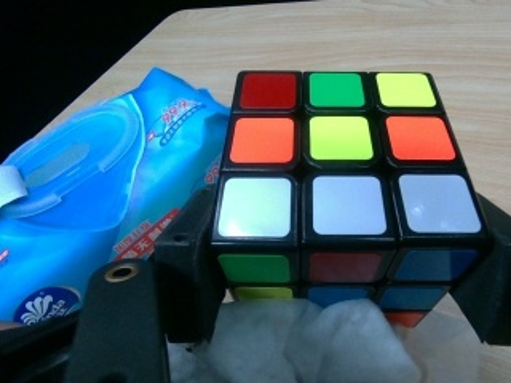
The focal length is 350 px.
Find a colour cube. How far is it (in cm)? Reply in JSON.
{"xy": [348, 219], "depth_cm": 7.3}
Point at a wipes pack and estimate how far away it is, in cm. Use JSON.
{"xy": [104, 176], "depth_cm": 21.0}
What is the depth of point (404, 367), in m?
0.077
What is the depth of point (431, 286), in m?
0.086
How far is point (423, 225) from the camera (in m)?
0.072
